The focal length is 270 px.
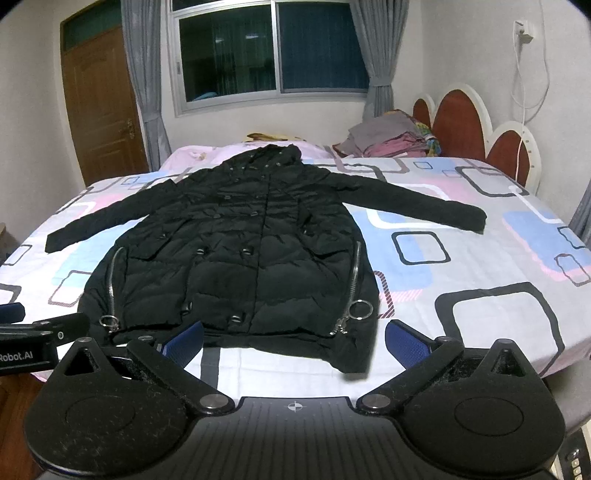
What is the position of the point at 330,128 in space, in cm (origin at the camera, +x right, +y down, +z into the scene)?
(24.9, -103.3, 201.8)

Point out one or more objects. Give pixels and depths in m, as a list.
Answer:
- black hooded puffer coat (236,240): 0.462 m

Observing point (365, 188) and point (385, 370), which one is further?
point (365, 188)

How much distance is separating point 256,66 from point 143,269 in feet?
6.56

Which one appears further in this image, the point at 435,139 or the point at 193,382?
the point at 435,139

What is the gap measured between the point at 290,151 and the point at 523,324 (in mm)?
845

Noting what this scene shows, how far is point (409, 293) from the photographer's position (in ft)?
1.34

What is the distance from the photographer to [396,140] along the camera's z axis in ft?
4.86

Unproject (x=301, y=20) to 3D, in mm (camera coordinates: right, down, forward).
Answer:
(19, -1808, 1523)

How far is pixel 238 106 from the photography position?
190.4 cm

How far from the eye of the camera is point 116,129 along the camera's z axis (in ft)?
5.83

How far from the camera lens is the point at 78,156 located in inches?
72.90

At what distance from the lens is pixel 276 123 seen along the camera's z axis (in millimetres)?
1991

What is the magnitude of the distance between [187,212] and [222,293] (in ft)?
0.91

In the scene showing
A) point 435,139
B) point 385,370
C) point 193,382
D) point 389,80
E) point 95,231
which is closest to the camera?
point 193,382

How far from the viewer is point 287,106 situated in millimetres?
1921

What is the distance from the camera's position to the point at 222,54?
1.66m

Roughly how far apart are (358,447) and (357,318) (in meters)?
0.30
